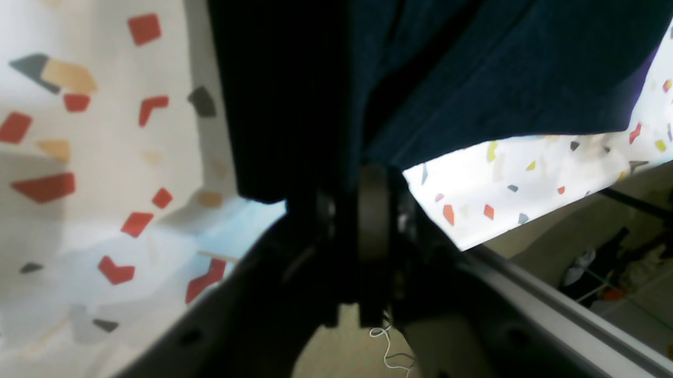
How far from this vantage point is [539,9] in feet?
0.556

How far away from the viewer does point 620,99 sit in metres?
0.211

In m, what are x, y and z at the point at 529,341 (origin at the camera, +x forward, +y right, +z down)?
(0.058, 0.032, 0.025)

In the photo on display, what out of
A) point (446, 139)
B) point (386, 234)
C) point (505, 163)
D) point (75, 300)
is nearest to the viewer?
point (386, 234)

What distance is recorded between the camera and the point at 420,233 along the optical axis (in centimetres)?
8.8

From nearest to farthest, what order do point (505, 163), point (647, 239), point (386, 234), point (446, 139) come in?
point (386, 234), point (446, 139), point (505, 163), point (647, 239)

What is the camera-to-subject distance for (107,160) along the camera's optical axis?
0.124m

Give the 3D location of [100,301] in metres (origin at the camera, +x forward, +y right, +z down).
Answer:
(0.135, -0.083, 0.040)

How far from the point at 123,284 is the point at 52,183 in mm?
41

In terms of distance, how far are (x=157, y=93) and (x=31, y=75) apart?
0.102 feet

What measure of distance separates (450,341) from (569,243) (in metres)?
2.232

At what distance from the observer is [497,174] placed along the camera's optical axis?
0.701 feet

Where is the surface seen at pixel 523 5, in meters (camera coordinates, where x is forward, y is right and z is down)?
(0.164, 0.082, -0.080)

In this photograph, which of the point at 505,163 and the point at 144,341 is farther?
the point at 505,163

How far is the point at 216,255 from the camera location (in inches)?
5.97

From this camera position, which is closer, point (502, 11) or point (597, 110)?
point (502, 11)

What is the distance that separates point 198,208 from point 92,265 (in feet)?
0.128

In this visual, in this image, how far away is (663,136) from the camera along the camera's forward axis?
0.276m

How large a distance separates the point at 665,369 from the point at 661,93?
19.6 centimetres

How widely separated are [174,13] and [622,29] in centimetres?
21.2

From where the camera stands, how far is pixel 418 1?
0.143 metres

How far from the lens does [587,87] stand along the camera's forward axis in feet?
0.649
